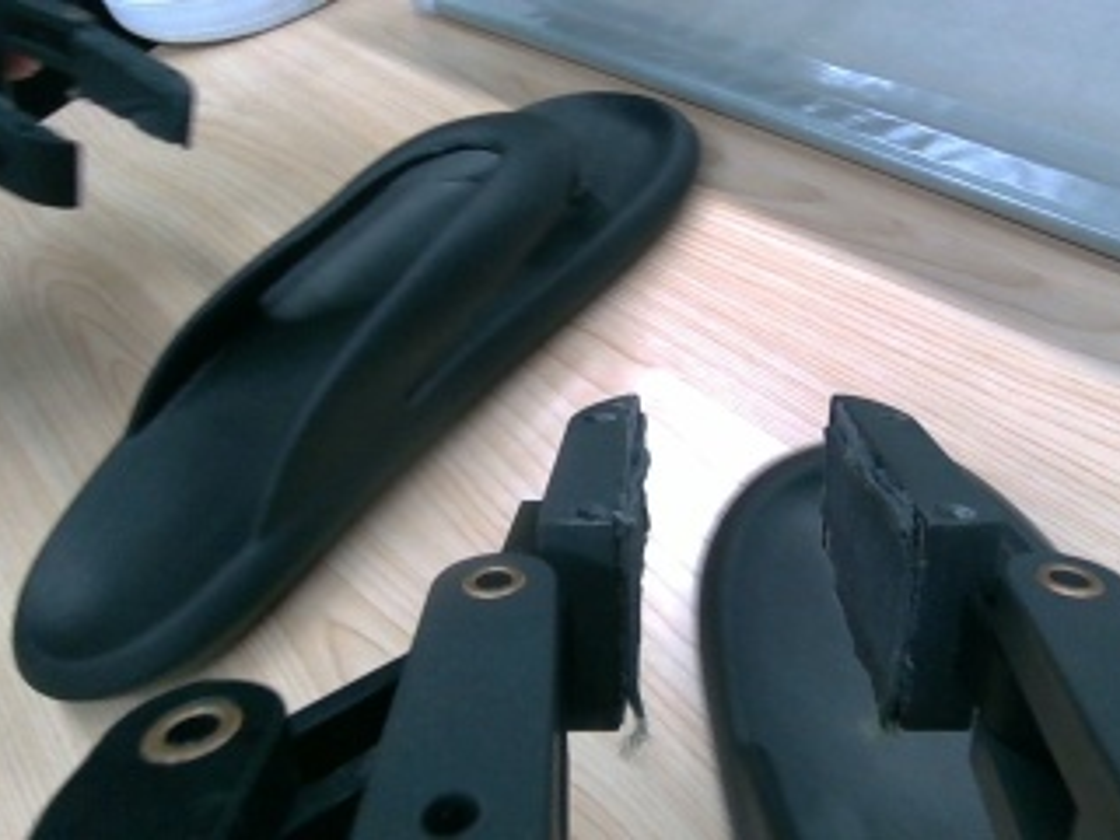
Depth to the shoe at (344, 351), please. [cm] about 21.8 cm
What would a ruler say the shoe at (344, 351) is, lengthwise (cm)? about 28.1 cm
